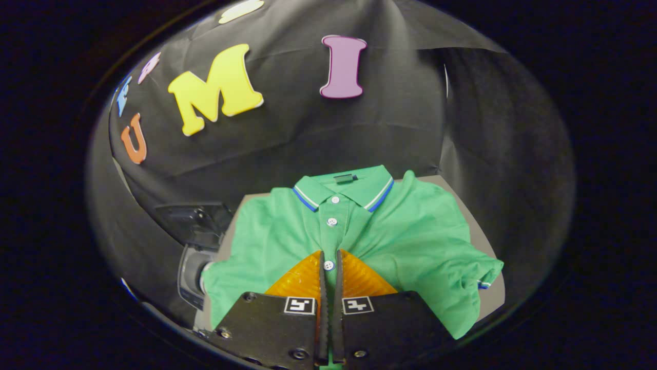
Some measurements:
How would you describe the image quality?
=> It is a fairly clear fisheye view with strong distortion and dark, black edges around the scene.
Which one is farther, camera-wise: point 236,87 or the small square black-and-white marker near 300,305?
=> point 236,87
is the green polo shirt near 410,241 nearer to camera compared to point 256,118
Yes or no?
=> Yes.
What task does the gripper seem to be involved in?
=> It seems to be about to handle or fold a shirt that is laid out flat.
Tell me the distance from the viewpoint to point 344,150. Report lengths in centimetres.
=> 62.1
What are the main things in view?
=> Green polo shirt, colourful letters, black cloth, grey board, gripper jaws
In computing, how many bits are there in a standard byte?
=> Eight bits
